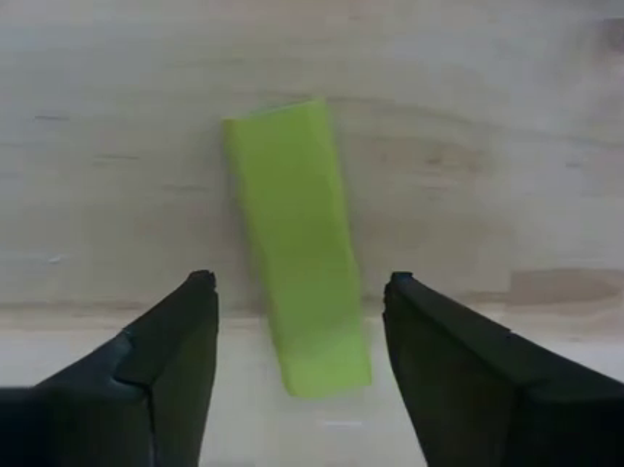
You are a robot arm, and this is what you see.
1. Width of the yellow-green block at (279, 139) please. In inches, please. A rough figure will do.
Probably around 1 inch.
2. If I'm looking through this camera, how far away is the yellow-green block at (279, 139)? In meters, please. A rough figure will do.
That's 0.11 meters.
